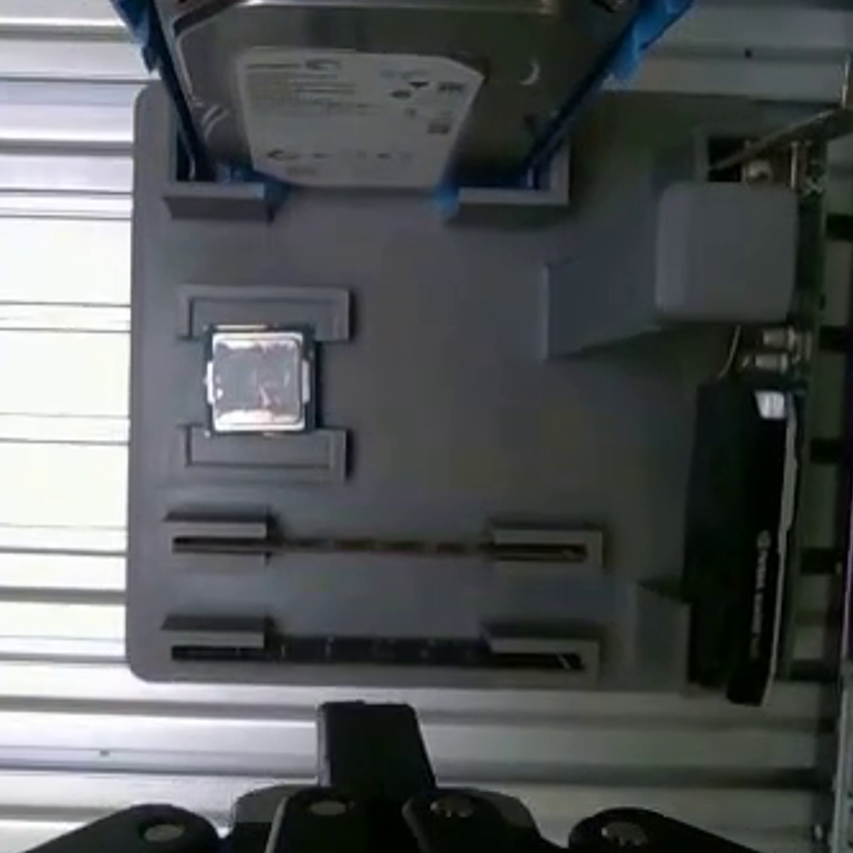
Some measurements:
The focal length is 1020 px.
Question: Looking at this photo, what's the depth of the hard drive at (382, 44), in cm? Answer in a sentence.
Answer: In this image, the depth of the hard drive at (382, 44) is roughly 22 cm.

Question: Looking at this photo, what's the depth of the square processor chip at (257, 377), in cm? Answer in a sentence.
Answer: In this image, the depth of the square processor chip at (257, 377) is roughly 34 cm.

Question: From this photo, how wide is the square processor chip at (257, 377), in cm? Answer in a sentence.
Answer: The square processor chip at (257, 377) is approximately 3 cm in width.

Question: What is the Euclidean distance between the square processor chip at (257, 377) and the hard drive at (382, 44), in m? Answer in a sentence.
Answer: A string stretched from the square processor chip at (257, 377) to the hard drive at (382, 44) would measure 0.13 m.

